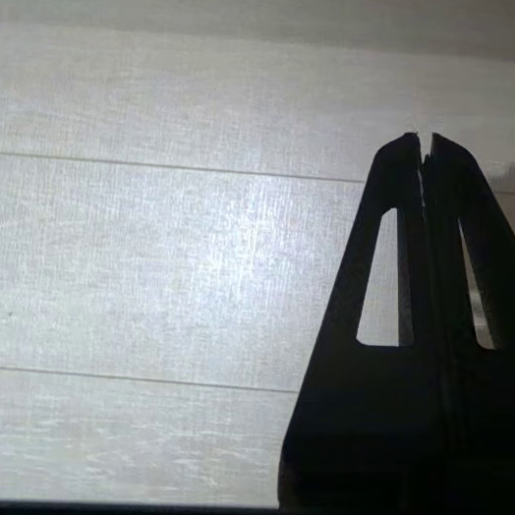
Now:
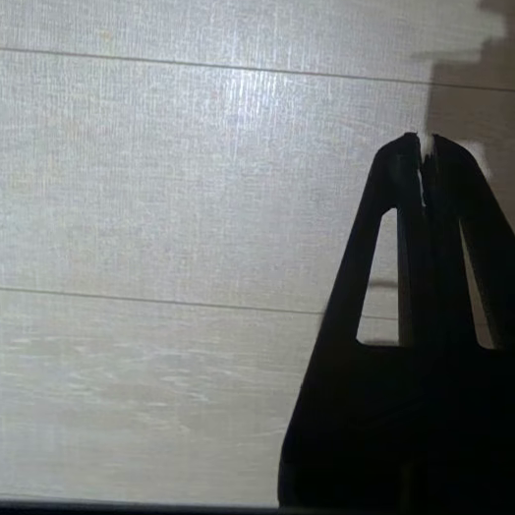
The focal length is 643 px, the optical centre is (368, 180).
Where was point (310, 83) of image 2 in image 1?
[319, 186]
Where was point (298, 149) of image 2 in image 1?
[308, 242]
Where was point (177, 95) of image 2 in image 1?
[208, 196]
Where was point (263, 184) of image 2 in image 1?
[277, 272]
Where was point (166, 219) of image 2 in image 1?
[191, 304]
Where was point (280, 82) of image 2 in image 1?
[294, 185]
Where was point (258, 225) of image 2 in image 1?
[272, 310]
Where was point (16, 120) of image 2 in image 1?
[70, 217]
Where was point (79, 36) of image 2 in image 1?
[131, 148]
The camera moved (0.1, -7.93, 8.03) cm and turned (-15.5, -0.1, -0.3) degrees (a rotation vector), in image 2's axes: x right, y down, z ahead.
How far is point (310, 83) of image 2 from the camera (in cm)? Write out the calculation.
Same point in image 1: (319, 186)
Lens distortion: small
Without the rotation = (319, 186) rotated by (15.5, 0.1, 0.3) degrees = (319, 8)
Parallax in y = 8 - 83 = -75 px
Pixels from centre = 8 - 180 = -172 px
Depth = (focal length * move down - pixels from centre * move ahead) / parallax = (643 * (-7.93) - (-172) * 8.03) / (-75) = (-5098.99 - (-1381.16)) / (-75) = -3717.83 / (-75) = 49.6 cm
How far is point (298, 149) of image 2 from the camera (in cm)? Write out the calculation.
Same point in image 1: (308, 242)
Lens distortion: small
Without the rotation = (308, 242) rotated by (15.5, 0.1, 0.3) degrees = (309, 66)
Parallax in y = 66 - 149 = -83 px
Pixels from centre = 66 - 180 = -114 px
Depth = (focal length * move down - pixels from centre * move ahead) / parallax = (643 * (-7.93) - (-114) * 8.03) / (-83) = (-5098.99 - (-915.42)) / (-83) = -4183.57 / (-83) = 50.4 cm
